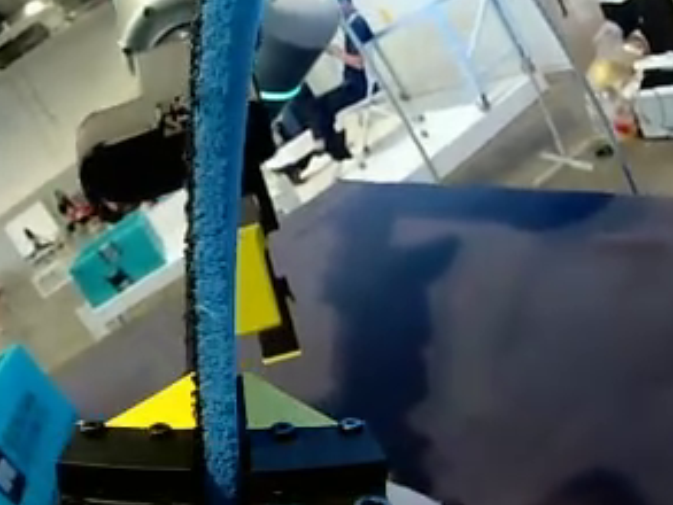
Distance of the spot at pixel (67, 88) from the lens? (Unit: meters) 5.99 metres
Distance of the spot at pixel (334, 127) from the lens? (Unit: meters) 3.55 metres
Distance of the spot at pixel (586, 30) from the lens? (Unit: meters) 2.41 metres
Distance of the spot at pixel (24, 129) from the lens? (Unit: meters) 5.91 metres
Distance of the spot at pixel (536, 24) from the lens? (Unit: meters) 2.95 metres
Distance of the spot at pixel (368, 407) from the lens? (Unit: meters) 0.38 metres
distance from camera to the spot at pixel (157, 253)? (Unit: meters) 1.45 metres
